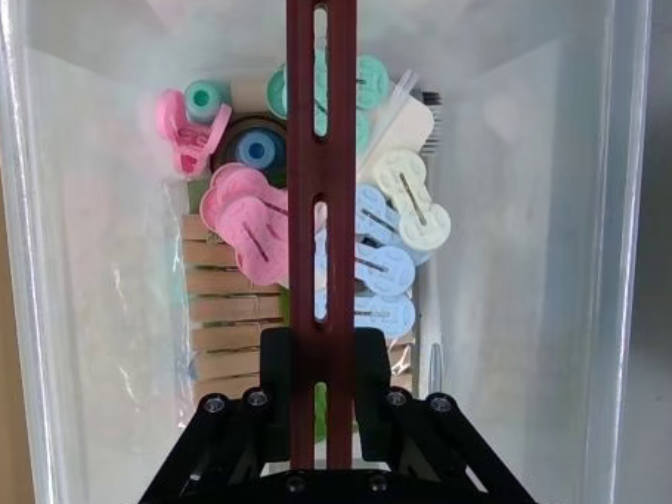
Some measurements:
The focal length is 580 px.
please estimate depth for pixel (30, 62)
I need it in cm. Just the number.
17.7
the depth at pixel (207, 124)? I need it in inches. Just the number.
11.0
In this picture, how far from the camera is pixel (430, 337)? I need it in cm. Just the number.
34.1
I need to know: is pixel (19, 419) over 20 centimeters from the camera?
Yes.
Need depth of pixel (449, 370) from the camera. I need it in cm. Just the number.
34.4
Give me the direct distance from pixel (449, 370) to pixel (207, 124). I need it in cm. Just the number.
19.4
